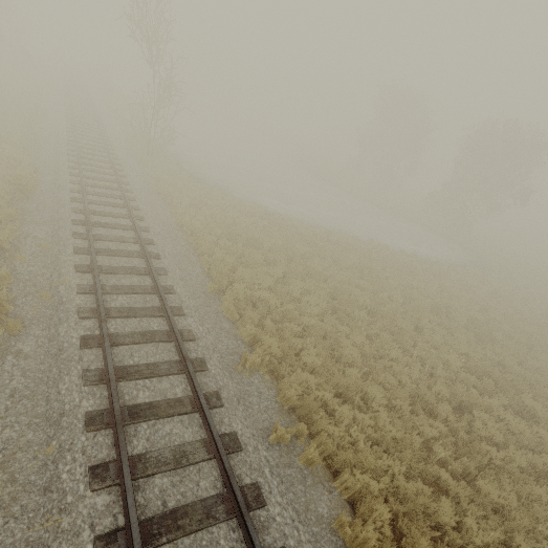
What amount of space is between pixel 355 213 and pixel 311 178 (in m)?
10.5

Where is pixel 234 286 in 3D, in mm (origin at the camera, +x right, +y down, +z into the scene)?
(-1340, 430, 11085)

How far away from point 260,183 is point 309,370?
72.8 ft

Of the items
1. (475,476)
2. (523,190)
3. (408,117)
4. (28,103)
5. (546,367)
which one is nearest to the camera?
(475,476)

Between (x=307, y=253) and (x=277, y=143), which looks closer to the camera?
(x=307, y=253)

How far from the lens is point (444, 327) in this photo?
15.1 m

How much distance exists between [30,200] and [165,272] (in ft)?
20.5

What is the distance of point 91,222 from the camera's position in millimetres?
11423

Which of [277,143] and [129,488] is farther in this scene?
[277,143]

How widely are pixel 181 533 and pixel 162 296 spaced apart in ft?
18.3

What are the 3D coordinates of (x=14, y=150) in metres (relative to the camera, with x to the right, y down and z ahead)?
(-11.83, -5.60, 15.09)

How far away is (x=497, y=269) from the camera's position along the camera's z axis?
1055 inches

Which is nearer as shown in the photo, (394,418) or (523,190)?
(394,418)

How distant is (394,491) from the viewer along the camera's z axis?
6.88 metres

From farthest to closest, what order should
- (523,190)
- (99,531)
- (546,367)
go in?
(523,190) → (546,367) → (99,531)

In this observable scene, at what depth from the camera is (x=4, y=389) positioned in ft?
18.6

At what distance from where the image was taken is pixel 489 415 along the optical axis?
1030cm

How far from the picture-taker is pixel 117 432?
528 centimetres

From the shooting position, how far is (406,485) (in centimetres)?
687

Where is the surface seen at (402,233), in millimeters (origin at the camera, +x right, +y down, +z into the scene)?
(11451, -3601, 30551)
